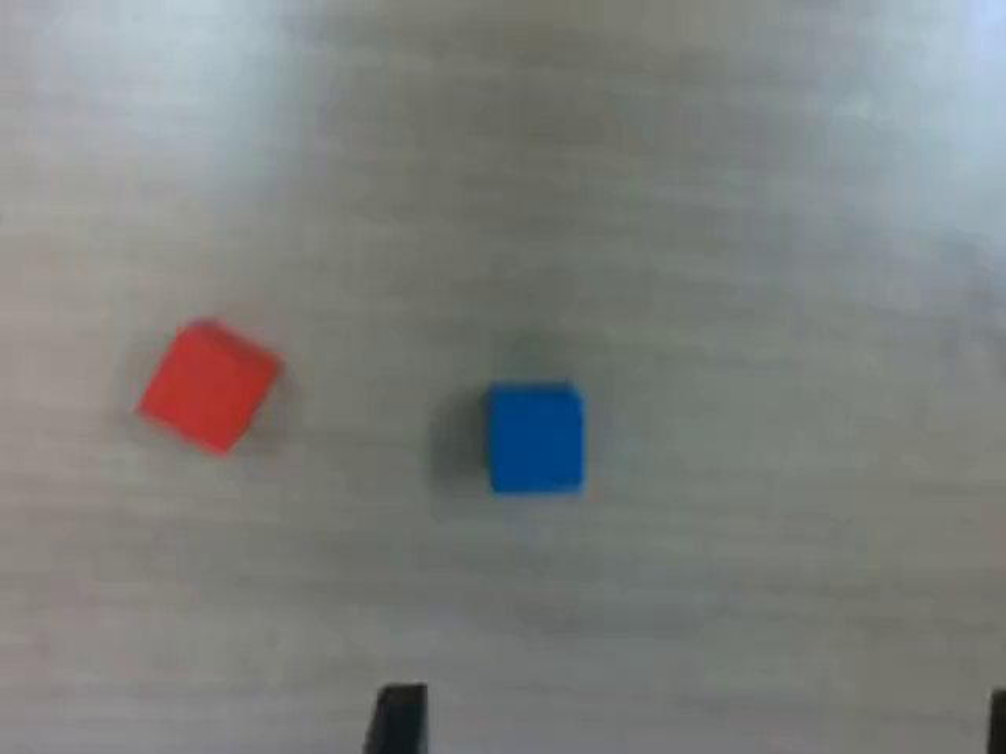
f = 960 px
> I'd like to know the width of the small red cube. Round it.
0.03 m
